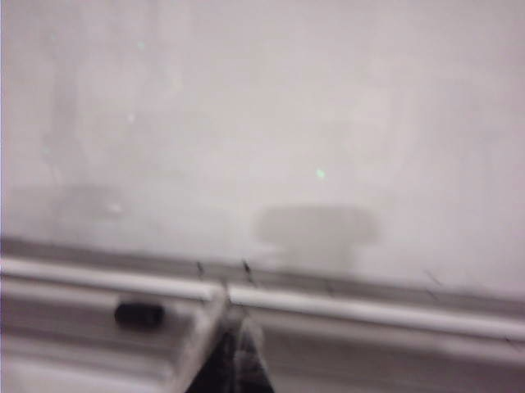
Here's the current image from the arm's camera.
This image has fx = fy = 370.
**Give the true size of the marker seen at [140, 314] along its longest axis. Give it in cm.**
about 3.8 centimetres

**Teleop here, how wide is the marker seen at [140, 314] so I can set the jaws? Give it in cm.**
about 2.2 centimetres

